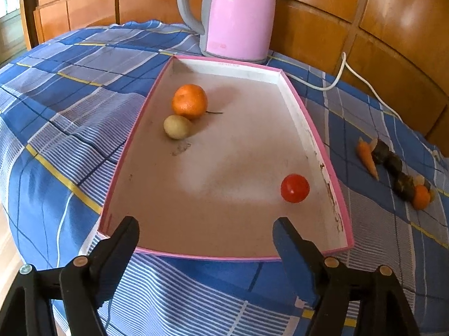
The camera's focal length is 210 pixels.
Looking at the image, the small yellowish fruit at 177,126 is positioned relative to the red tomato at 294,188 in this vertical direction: up.
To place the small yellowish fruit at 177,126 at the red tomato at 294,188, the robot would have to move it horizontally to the right in the image.
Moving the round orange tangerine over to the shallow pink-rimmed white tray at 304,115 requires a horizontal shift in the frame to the right.
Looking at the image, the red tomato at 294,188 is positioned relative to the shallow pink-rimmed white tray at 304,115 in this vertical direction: down.
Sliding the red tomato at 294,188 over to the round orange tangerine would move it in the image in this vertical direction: up.
